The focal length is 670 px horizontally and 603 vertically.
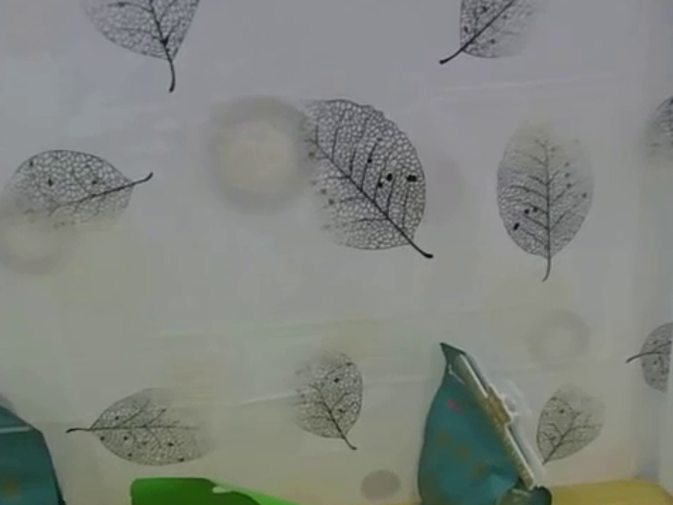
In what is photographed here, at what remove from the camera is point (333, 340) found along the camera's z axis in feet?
2.113

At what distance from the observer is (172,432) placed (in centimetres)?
63.9

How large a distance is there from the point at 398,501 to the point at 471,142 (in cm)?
41.9

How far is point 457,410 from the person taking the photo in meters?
0.650

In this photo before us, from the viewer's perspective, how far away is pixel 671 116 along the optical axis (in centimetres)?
69.7

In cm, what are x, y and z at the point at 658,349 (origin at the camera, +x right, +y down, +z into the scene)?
(34.6, 12.0, 76.0)

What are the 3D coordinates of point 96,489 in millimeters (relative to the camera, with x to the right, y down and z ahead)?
(-245, 266, 631)

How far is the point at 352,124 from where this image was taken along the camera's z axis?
588 millimetres

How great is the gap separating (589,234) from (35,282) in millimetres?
515

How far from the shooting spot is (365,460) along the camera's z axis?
0.696 meters

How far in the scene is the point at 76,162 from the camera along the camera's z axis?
21.45 inches

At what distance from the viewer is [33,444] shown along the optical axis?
0.570 metres

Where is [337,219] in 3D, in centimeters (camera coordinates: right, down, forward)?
(-0.1, -3.1, 60.6)

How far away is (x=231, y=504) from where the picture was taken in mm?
466
